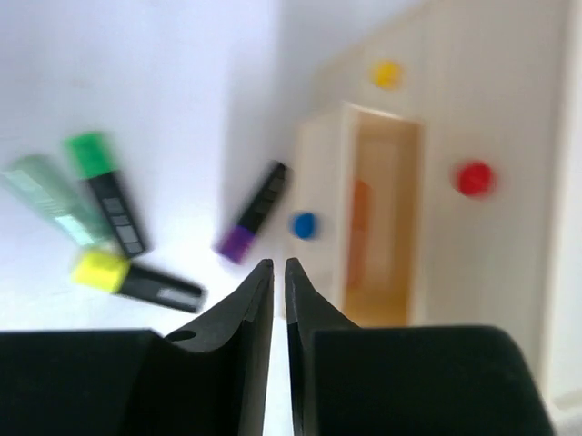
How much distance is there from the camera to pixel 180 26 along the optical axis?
306 mm

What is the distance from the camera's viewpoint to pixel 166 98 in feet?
1.006

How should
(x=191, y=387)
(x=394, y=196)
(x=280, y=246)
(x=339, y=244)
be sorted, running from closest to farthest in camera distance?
(x=191, y=387), (x=339, y=244), (x=394, y=196), (x=280, y=246)

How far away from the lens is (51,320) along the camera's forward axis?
28.4 cm

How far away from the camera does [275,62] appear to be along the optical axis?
13.52 inches

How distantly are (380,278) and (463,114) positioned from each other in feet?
0.440

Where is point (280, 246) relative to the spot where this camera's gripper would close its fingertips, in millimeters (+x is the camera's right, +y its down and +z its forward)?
(-7, 7, 211)

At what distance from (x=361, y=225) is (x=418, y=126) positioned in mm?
85

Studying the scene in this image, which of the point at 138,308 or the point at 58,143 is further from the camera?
the point at 138,308

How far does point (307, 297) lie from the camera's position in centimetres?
10.6

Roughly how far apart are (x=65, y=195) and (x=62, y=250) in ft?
0.143

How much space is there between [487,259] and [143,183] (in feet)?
0.860

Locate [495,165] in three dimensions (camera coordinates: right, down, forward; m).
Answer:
(0.102, -0.028, 0.180)

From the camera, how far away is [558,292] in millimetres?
155

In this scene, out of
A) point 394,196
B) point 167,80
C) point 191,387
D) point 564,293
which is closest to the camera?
point 191,387

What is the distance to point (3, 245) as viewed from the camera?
10.53 inches

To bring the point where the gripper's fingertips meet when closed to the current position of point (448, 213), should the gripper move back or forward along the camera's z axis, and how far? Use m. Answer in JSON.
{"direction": "forward", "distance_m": 0.057}

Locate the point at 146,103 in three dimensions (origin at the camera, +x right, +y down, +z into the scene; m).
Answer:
(-0.123, -0.099, 0.300)

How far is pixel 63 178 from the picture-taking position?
28.0cm

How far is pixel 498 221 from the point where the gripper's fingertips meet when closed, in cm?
11.3

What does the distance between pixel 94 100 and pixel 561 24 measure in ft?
0.999

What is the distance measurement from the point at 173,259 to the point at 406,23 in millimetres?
261

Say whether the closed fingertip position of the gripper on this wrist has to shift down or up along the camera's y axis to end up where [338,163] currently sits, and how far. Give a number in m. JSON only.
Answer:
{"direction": "up", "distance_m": 0.053}

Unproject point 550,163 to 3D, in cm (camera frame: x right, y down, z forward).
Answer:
(11.3, -2.5, 15.5)

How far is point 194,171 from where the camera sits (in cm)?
32.1

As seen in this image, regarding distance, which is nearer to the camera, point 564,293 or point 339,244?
point 564,293

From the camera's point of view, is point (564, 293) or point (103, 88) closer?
point (564, 293)
